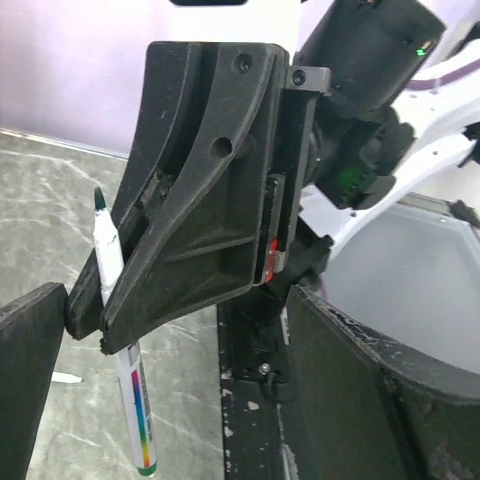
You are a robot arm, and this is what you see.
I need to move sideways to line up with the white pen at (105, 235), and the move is 22 mm to the left.
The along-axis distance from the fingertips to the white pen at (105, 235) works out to 8 mm.
